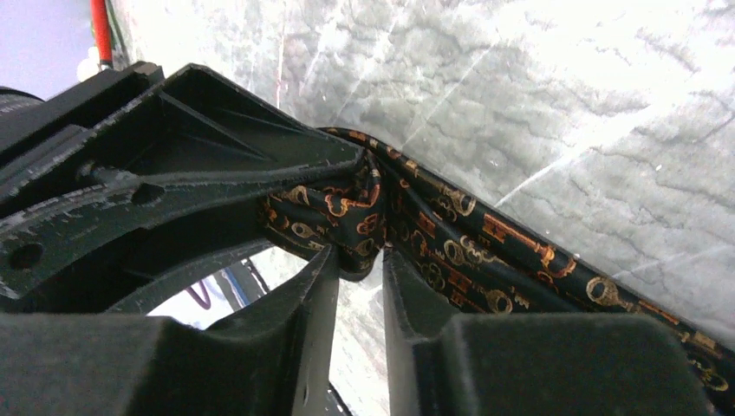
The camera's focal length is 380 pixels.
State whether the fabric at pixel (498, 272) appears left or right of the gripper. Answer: Going by the photo, right.
